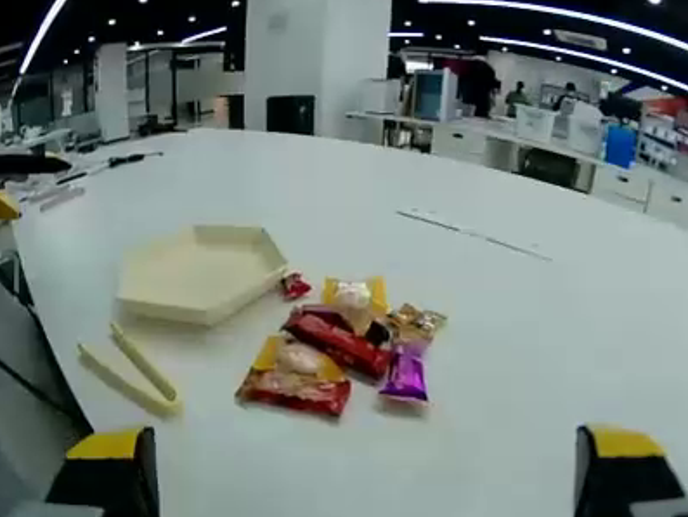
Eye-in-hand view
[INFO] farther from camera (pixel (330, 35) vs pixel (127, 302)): pixel (330, 35)
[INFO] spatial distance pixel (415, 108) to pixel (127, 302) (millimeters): 2669
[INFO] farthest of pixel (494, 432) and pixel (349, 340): pixel (349, 340)
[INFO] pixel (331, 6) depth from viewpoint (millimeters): 2576
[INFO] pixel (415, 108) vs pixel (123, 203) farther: pixel (415, 108)
